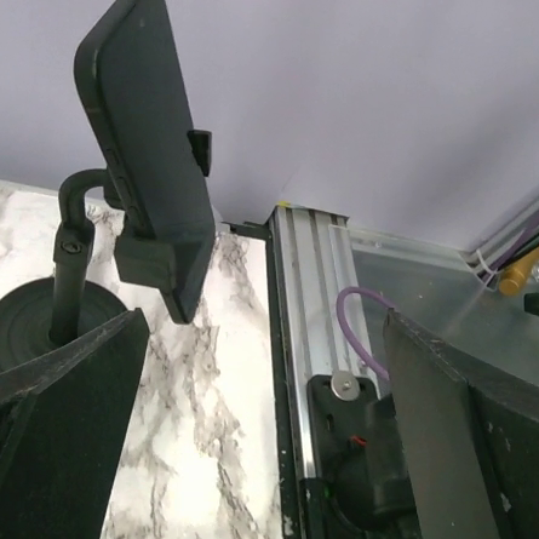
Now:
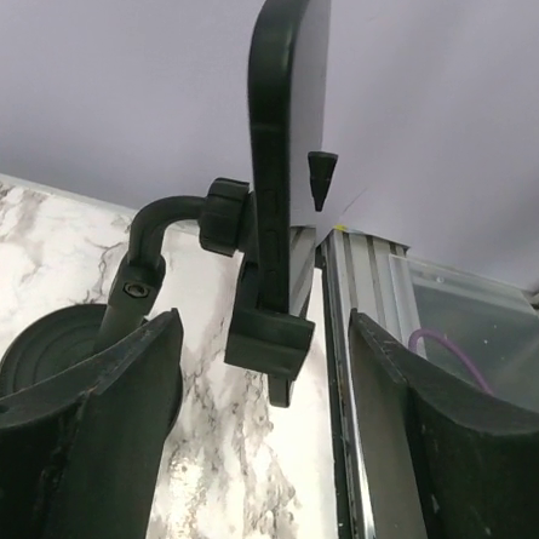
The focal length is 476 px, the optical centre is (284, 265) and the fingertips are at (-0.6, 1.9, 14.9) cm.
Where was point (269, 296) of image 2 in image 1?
[137, 226]
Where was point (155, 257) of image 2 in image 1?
[82, 219]
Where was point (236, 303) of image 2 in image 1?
[122, 236]
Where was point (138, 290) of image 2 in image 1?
[73, 246]
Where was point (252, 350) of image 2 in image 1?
[137, 268]
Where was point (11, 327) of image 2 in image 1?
out of view
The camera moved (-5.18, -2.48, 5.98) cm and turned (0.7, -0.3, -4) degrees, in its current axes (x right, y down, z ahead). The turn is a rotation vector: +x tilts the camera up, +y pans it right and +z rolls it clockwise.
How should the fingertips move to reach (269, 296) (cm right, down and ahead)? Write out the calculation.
Same point in image 1: (137, 226)
Lens distortion: small
With the camera's turn undone = (137, 226) rotated by (-0.7, 0.3, 4) degrees = (143, 222)
Shift in x = 143 - 269 = -126 px
Pixels from centre = 143 - 284 = -141 px
Depth = (focal length · move right - pixels from centre · move ahead) / shift = (476 · (-5.18) - (-141) · 5.98) / (-126) = (-2465.68 - (-843.18)) / (-126) = -1622.5 / (-126) = 12.9 cm
Right of the camera = (x - centre x) · depth / focal length = (269 - 284) · 12.9 / 476 = -0.4 cm
Down from the camera = (y - centre y) · depth / focal length = (296 - 265) · 12.9 / 476 = 0.8 cm
From the fingertips = (right, down, depth) - fingertips = (-0.4, 0.8, 12.9) - (-0.6, 1.9, 14.9) = (0.2, -1.1, -2.0) cm
Between the fingers? no
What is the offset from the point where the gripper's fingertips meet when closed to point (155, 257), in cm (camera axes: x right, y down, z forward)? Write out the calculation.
Same point in image 1: (82, 219)
Lens distortion: small
With the camera's turn undone = (82, 219) rotated by (-0.7, 0.3, 4) degrees = (89, 211)
Shift in x = 89 - 155 = -66 px
Pixels from centre = 89 - 284 = -195 px
Depth = (focal length · move right - pixels from centre · move ahead) / shift = (476 · (-5.18) - (-195) · 5.98) / (-66) = (-2465.68 - (-1166.1)) / (-66) = -1299.58 / (-66) = 19.7 cm
Right of the camera = (x - centre x) · depth / focal length = (155 - 284) · 19.7 / 476 = -5.3 cm
Down from the camera = (y - centre y) · depth / focal length = (257 - 265) · 19.7 / 476 = -0.3 cm
From the fingertips = (right, down, depth) - fingertips = (-5.3, -0.3, 19.7) - (-0.6, 1.9, 14.9) = (-4.7, -2.2, 4.8) cm
Between the fingers? no
